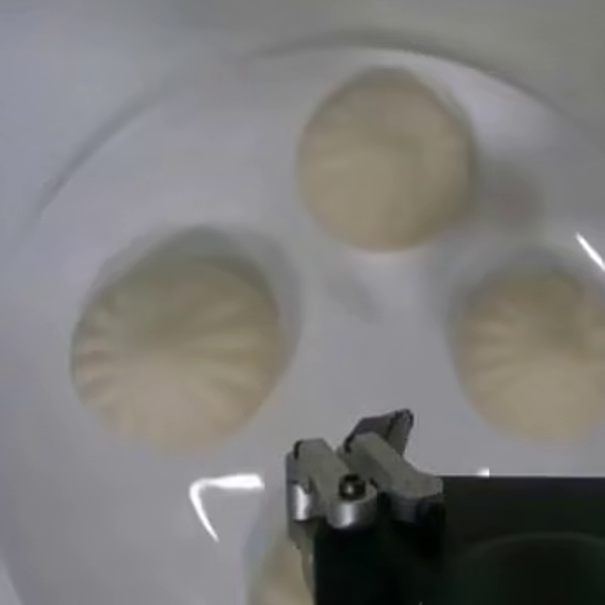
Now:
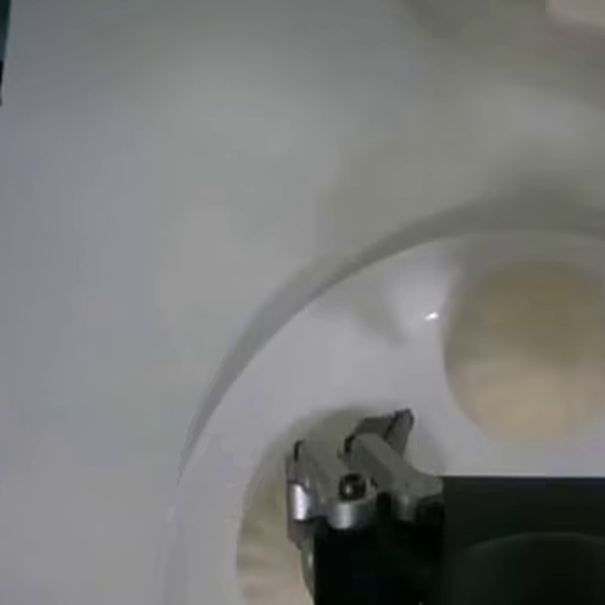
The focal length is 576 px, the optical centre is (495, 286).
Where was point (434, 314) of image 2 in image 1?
[288, 134]
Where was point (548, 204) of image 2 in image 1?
[405, 40]
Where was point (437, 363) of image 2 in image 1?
[294, 186]
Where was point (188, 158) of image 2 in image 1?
out of view
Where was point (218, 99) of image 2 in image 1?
out of view
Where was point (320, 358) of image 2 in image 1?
[167, 174]
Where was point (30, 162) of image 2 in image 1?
out of view
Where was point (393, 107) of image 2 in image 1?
out of view
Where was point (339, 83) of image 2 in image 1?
out of view
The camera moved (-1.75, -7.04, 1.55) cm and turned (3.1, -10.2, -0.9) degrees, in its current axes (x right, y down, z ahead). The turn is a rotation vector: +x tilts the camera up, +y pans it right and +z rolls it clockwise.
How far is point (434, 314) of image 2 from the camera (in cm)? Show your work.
In image 1: (288, 134)
Lens distortion: small
Without the rotation = (288, 134) rotated by (-3.1, 10.2, 0.9) degrees = (402, 171)
Shift in y = 171 - 314 = -143 px
Pixels from centre = 171 - 286 = -115 px
Depth = (focal length * move down - pixels from centre * move ahead) / shift = (576 * (-7.04) - (-115) * 1.55) / (-143) = (-4055.04 - (-178.25)) / (-143) = -3876.79 / (-143) = 27.1 cm
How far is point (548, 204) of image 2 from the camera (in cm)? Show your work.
In image 1: (405, 40)
Lens distortion: small
Without the rotation = (405, 40) rotated by (-3.1, 10.2, 0.9) degrees = (513, 78)
Shift in y = 78 - 204 = -126 px
Pixels from centre = 78 - 286 = -208 px
Depth = (focal length * move down - pixels from centre * move ahead) / shift = (576 * (-7.04) - (-208) * 1.55) / (-126) = (-4055.04 - (-322.4)) / (-126) = -3732.64 / (-126) = 29.6 cm
